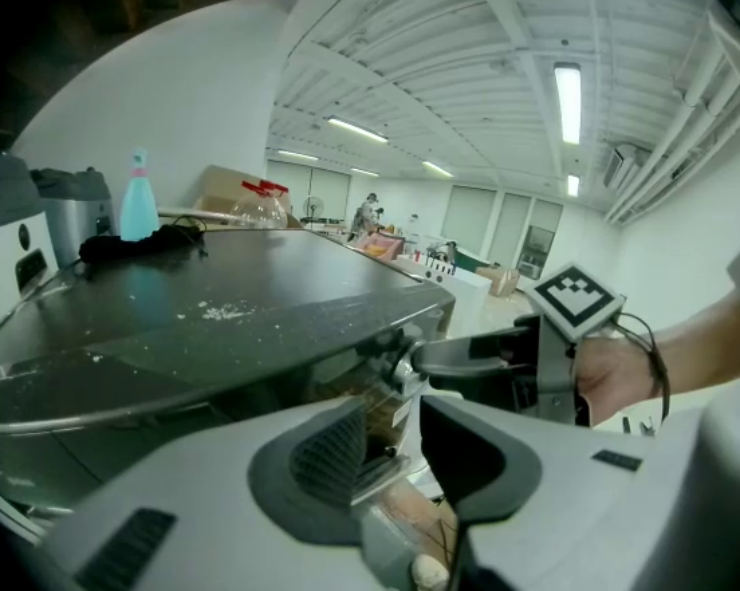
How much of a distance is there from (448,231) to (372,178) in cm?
294.1

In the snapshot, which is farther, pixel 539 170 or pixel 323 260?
pixel 539 170

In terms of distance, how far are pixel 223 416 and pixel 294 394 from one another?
45 mm

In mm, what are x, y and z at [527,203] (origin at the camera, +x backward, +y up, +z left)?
(-4210, 2538, -4160)

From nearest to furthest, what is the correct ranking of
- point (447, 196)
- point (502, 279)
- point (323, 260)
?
point (323, 260)
point (502, 279)
point (447, 196)

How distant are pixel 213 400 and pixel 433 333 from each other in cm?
22.3

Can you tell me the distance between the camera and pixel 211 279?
202 millimetres

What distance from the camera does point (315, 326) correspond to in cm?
15.4

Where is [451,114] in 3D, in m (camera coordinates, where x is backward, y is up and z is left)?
(-2.224, 2.669, -1.110)

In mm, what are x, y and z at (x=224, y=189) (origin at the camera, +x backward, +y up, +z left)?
(-995, 616, 864)

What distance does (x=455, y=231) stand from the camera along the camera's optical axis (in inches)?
213.19

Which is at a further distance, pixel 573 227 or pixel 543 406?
pixel 573 227

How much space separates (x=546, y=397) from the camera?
10.2 cm

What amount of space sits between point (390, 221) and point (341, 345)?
6.391m

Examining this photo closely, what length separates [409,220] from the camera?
582.2cm

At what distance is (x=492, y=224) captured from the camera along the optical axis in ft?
15.764

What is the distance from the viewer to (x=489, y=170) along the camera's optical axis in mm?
3820

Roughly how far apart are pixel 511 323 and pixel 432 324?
3659 millimetres

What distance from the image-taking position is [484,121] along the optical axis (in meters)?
2.086

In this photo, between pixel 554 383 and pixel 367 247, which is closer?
pixel 554 383

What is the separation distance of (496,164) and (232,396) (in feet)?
16.949

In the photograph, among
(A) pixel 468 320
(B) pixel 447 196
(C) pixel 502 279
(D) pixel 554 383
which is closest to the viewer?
(D) pixel 554 383

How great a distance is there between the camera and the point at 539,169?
2.743 m
